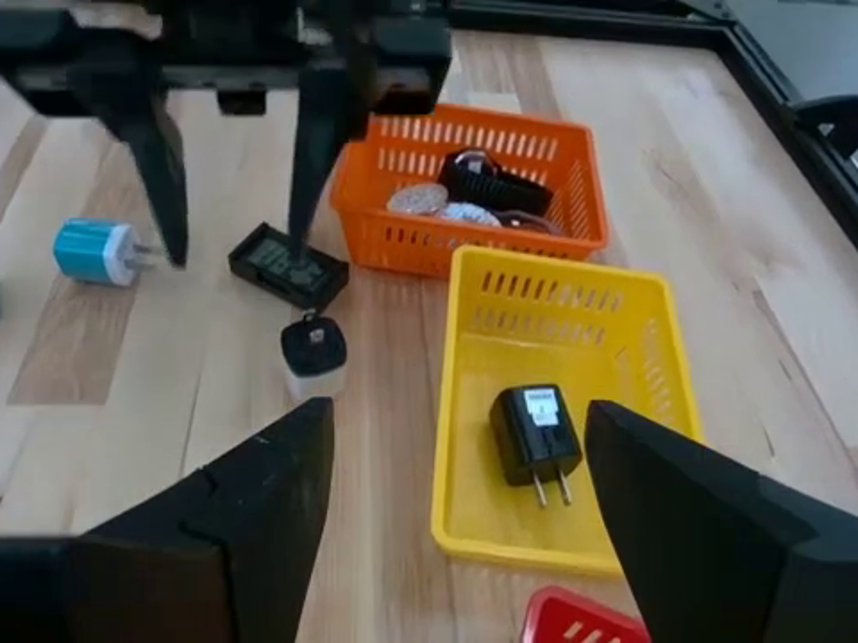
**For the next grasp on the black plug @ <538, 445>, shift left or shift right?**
right

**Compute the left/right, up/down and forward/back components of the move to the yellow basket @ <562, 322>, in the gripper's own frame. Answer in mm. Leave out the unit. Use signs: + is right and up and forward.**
[76, -58, 211]

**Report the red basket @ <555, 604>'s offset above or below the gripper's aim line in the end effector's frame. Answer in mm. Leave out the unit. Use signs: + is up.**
-106

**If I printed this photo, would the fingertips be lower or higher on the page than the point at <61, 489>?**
higher

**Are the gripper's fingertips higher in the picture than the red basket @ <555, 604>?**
yes

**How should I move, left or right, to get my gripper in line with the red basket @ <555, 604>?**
right

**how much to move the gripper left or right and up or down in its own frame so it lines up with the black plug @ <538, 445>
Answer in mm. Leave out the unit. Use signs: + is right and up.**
[48, -87]

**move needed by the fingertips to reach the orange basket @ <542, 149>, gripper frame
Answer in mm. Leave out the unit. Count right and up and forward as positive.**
[78, 29, 307]

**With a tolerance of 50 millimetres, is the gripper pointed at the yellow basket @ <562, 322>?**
no

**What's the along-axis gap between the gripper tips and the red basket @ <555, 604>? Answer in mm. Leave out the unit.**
58

